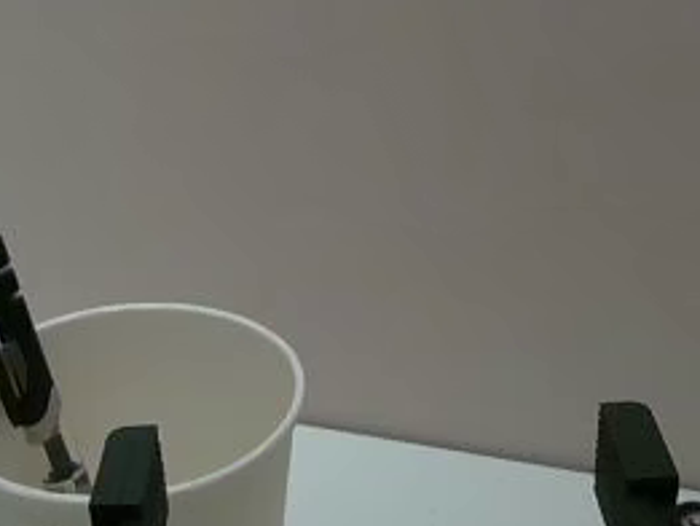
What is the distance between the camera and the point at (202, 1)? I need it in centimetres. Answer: 38.8 centimetres
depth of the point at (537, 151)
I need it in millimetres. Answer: 378 millimetres
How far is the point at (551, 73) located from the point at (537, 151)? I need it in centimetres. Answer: 3.0 centimetres
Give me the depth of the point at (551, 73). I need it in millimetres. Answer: 364 millimetres
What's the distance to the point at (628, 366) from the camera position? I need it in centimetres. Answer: 40.8 centimetres
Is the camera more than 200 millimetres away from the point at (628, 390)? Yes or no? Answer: yes
